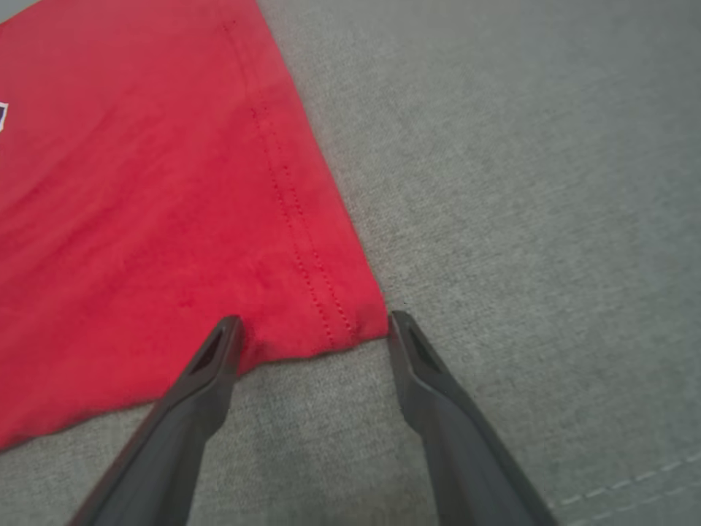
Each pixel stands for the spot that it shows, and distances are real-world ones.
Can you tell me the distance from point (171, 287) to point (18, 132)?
0.130 m

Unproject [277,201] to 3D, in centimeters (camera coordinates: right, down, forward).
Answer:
(-2.4, -2.0, 11.8)

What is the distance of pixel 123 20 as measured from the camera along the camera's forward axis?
7.31 inches

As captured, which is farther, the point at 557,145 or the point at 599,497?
the point at 557,145

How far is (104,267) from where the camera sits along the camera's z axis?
0.379 ft

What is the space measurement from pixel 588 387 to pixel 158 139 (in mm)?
158

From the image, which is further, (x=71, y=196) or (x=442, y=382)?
(x=71, y=196)

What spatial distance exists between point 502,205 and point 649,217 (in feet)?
0.115

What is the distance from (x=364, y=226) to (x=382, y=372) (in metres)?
0.042

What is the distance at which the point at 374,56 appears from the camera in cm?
13.6

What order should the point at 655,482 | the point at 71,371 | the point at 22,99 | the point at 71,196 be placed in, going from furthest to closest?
the point at 22,99 → the point at 71,196 → the point at 71,371 → the point at 655,482

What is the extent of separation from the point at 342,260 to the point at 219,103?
0.082 m

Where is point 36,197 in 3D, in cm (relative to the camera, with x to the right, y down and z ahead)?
(-12.6, -2.7, 13.2)

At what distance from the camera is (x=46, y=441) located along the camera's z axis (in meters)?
0.102

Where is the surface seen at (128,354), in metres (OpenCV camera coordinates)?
(-0.070, 0.029, 0.105)

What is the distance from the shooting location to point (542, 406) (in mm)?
86

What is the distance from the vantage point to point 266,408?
0.091m

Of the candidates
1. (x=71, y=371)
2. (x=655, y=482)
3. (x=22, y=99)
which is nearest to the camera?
(x=655, y=482)

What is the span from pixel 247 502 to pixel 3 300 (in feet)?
0.380

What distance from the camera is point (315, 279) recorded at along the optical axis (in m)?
0.106

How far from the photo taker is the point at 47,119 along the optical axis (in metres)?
0.157

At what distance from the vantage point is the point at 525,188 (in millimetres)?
104

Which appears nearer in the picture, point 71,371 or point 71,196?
point 71,371
